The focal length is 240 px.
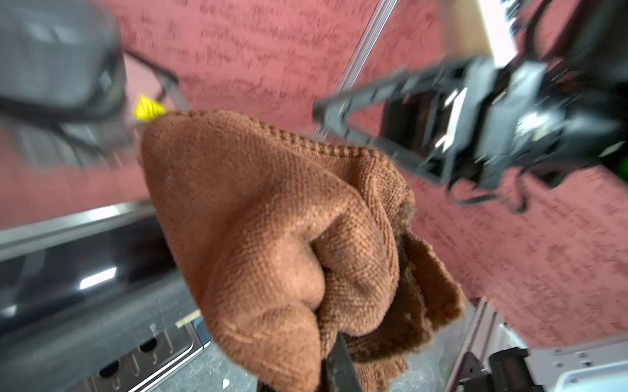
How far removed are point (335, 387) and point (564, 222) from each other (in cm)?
73.7

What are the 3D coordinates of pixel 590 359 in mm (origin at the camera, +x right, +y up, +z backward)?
(350, -194, -309)

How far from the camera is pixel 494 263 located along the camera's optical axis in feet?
2.14

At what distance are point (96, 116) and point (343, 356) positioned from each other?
17.7 cm

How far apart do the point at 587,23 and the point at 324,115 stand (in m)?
0.17

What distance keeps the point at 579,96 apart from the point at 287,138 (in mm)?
207

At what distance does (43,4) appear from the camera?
0.11 meters

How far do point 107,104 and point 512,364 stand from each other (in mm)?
569

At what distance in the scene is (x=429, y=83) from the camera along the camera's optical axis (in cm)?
12.7

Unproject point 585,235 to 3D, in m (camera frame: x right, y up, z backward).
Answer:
(0.587, -0.080, -0.527)

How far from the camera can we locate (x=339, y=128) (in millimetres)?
139

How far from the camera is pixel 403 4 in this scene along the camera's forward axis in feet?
2.25

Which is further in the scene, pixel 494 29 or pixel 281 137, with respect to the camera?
pixel 494 29

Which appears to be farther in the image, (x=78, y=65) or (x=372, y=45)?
(x=372, y=45)

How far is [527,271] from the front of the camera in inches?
23.92

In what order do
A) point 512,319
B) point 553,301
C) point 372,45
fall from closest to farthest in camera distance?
1. point 553,301
2. point 512,319
3. point 372,45

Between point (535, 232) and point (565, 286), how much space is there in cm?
12.6

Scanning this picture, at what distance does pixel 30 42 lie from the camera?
0.11m

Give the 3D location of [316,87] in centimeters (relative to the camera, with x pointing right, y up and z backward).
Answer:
(0.7, 33.3, -77.9)

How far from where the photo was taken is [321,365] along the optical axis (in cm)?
6.6

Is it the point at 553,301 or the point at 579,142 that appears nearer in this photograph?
the point at 579,142

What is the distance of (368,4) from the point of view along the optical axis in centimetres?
67.5

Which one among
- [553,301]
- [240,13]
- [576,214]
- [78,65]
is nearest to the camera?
[78,65]
